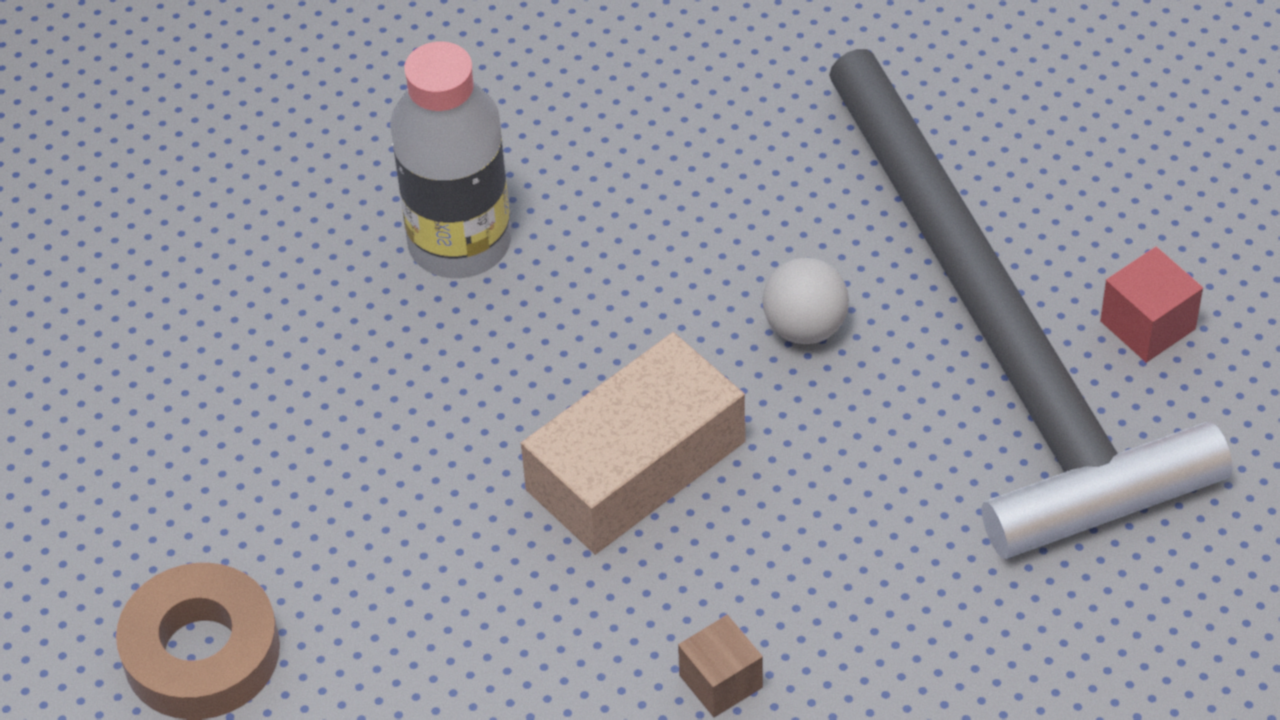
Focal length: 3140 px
**What depth would a depth sensor at the camera report for the hammer? I need it in meters.**
1.42

**What depth would a depth sensor at the camera report for the bottle? I need it in meters.**
1.43

**What depth would a depth sensor at the camera report for the cube at column 720, row 666? I need it in meters.**
1.33

